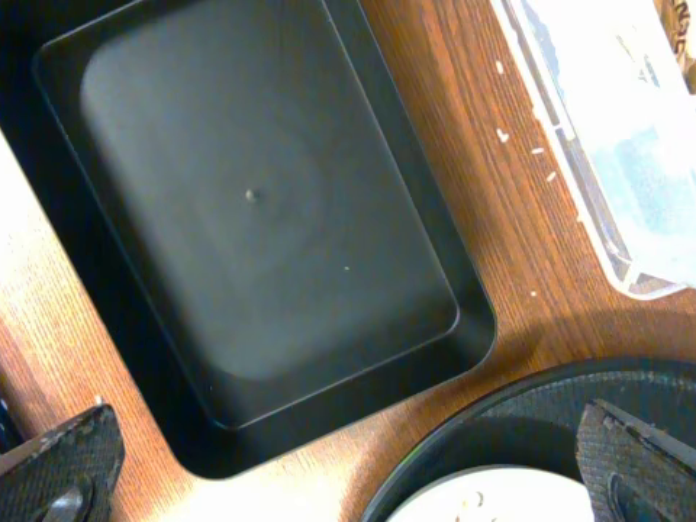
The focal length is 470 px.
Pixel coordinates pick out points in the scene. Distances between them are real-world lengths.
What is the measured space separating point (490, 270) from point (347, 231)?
0.299 feet

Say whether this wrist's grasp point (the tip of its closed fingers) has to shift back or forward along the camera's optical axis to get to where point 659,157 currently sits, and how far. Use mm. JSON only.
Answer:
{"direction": "forward", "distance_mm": 113}

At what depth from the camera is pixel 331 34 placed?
27.2cm

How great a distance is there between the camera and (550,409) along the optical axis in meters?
0.290

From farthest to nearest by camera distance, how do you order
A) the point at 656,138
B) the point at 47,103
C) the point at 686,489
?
the point at 47,103 → the point at 656,138 → the point at 686,489

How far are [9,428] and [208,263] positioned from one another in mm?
158

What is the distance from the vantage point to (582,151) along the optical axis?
10.81 inches

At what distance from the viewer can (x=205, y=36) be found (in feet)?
0.889

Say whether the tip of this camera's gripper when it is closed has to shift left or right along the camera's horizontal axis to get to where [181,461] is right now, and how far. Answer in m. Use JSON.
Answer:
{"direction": "left", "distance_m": 0.089}

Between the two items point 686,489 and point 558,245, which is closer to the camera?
point 686,489

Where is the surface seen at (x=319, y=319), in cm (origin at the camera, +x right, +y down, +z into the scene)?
(-1.7, 3.6, 28.8)

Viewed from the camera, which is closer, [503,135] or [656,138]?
[656,138]

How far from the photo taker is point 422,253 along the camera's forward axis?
285mm

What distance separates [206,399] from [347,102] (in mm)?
199

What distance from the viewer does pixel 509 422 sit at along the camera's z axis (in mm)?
290

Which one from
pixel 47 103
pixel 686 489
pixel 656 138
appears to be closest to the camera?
pixel 686 489

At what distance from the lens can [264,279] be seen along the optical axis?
0.285 m

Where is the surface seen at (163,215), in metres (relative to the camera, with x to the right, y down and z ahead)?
(-0.109, -0.027, 0.280)

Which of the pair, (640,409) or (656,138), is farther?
(640,409)

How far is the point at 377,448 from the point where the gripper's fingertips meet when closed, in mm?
219

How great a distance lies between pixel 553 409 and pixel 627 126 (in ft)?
0.558

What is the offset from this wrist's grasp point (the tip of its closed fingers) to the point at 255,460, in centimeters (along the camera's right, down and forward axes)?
(-5.2, 7.8, 16.9)

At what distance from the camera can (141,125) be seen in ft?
0.902

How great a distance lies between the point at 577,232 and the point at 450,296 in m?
0.088

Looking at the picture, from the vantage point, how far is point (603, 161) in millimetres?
272

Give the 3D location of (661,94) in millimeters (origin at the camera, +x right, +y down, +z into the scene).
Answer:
(125, -66, 184)

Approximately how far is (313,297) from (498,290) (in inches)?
4.45
